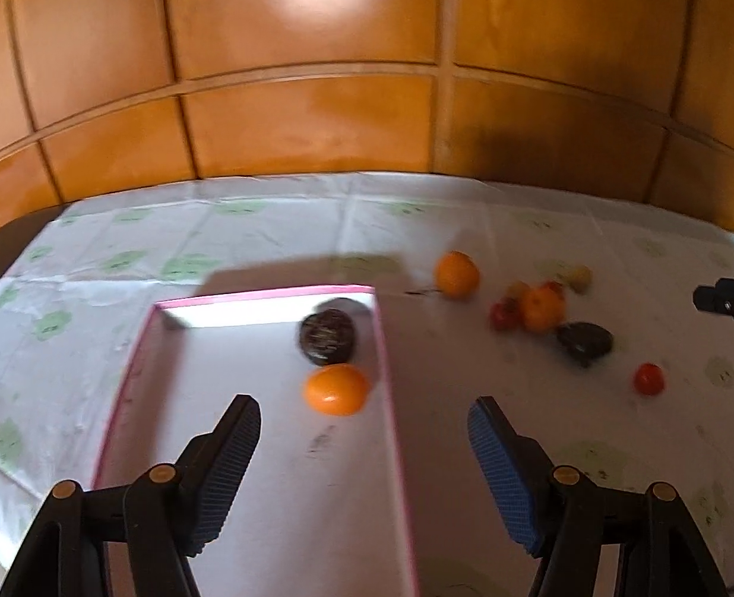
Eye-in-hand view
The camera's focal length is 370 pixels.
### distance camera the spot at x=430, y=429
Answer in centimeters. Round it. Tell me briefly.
From the viewpoint of this photo, the spot at x=430, y=429 is 23 cm away.

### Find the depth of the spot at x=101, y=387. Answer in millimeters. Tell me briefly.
The camera sees the spot at x=101, y=387 at a depth of 243 mm.

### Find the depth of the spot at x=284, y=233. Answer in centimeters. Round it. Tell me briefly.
The range from the camera to the spot at x=284, y=233 is 39 cm.

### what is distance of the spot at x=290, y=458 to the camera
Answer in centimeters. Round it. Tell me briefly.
The camera is separated from the spot at x=290, y=458 by 21 cm.

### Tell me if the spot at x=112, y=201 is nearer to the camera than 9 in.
No

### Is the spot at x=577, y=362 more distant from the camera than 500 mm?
No

